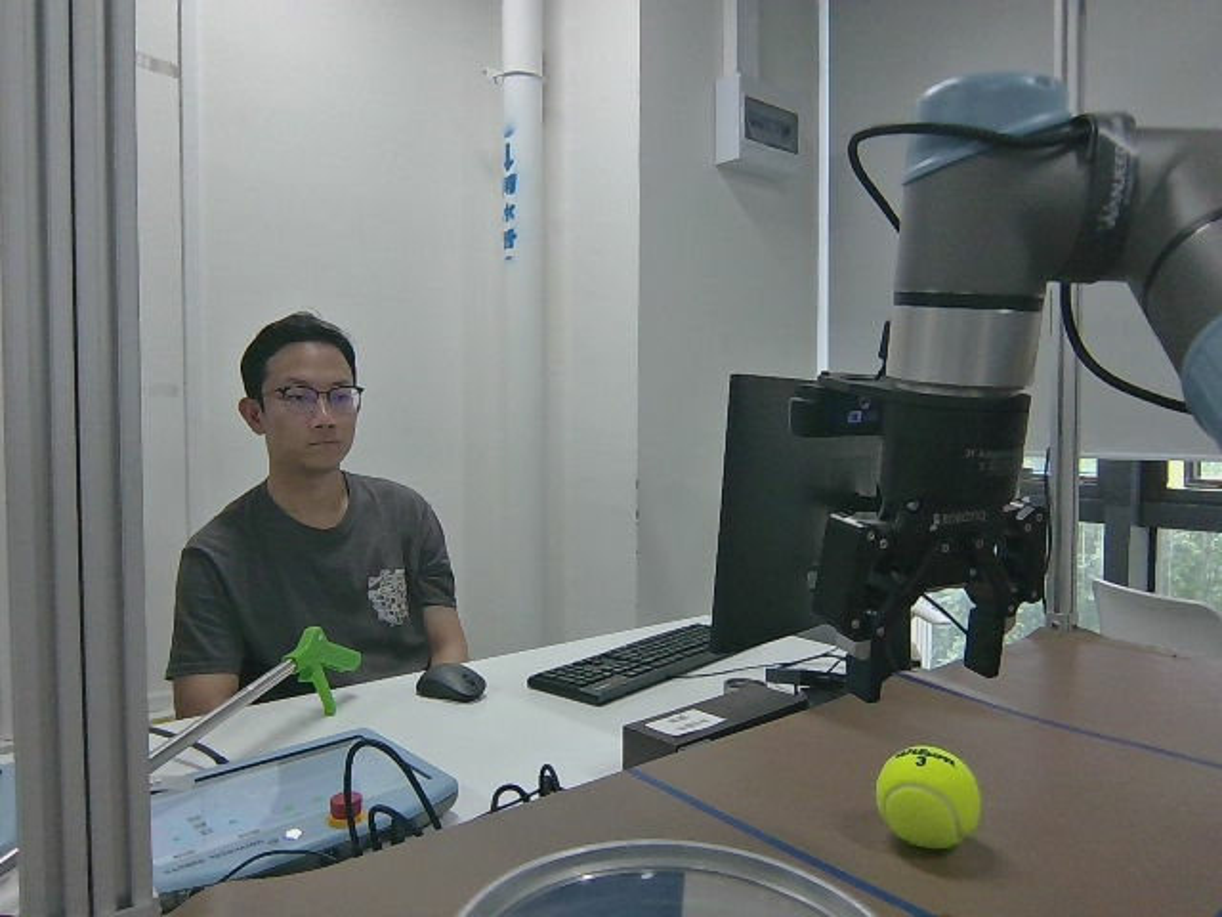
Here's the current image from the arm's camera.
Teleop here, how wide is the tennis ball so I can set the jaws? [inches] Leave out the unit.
2.7
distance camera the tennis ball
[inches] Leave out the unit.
23.5
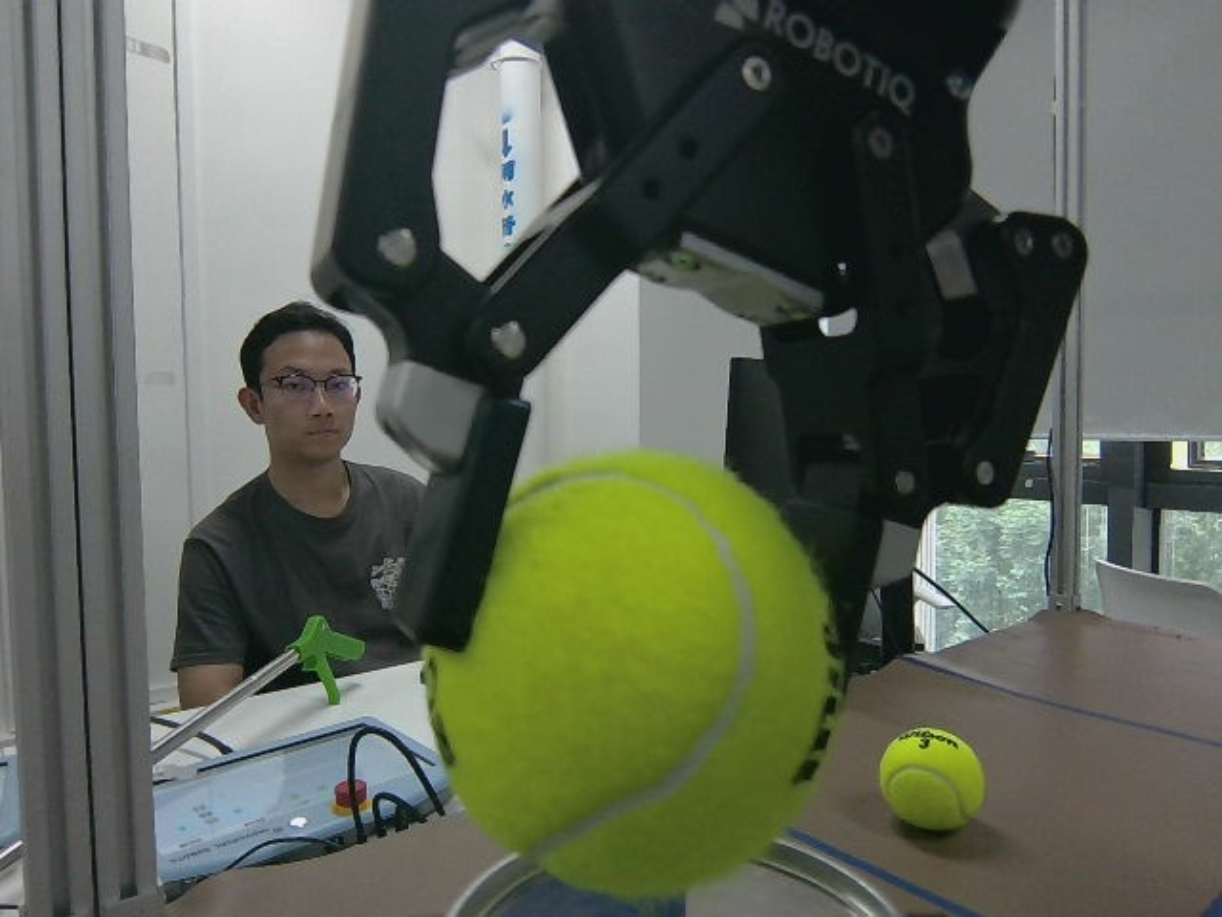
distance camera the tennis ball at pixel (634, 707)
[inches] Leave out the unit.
5.3
